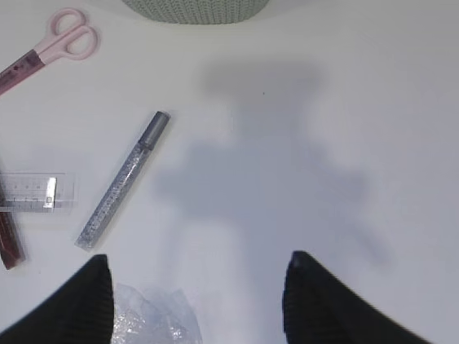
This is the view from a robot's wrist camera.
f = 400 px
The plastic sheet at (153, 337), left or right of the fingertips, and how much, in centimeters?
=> left 3.1 centimetres
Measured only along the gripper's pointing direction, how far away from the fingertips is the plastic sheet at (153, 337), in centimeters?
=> 13.5 centimetres
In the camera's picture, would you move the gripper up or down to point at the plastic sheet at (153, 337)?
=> down
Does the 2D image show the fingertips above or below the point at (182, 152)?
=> below
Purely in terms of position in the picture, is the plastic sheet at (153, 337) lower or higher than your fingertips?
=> lower
